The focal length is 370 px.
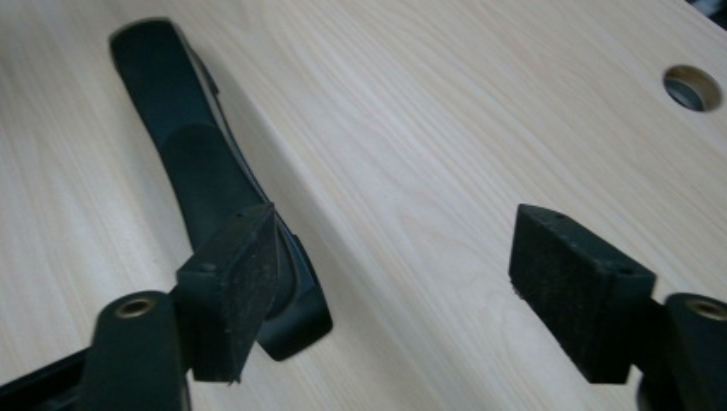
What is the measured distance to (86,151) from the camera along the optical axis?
0.257 metres

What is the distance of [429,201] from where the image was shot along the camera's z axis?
25.7cm

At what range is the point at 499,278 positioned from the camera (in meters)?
0.239

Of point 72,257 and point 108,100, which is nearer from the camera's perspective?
point 72,257

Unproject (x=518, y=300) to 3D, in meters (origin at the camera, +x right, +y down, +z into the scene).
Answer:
(0.098, 0.060, 0.234)

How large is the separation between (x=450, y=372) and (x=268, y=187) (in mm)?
164

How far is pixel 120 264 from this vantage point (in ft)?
0.754

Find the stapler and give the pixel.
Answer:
(198, 154)

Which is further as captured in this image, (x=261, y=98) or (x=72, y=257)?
(x=261, y=98)

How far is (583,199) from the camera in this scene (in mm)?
264

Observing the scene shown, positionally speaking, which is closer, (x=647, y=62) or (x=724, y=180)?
(x=724, y=180)

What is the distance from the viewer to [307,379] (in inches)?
8.31

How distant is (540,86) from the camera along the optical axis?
0.300m

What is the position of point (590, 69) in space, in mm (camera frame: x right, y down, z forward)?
(191, -114, 311)

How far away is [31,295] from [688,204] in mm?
438

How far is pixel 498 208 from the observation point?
0.257 m

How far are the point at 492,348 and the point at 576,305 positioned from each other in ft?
0.542

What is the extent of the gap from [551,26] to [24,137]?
1.387ft
